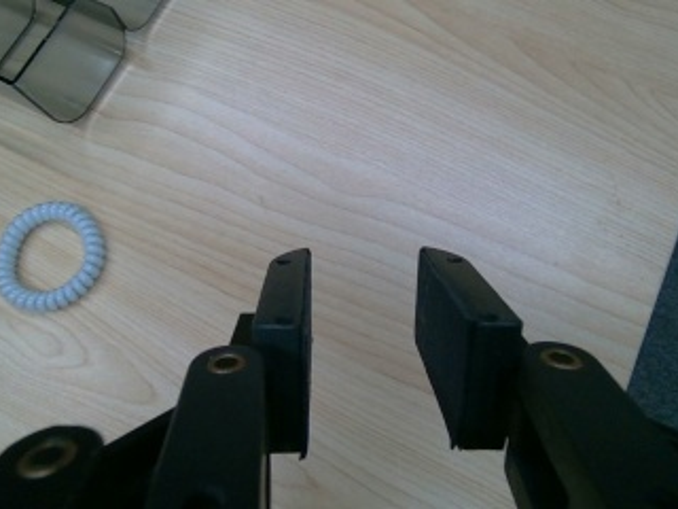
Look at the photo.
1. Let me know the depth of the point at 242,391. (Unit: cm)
About 6.3 centimetres.
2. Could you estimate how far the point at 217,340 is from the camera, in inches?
The point at 217,340 sits about 8.2 inches away.
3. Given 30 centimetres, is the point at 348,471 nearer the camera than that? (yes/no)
Yes
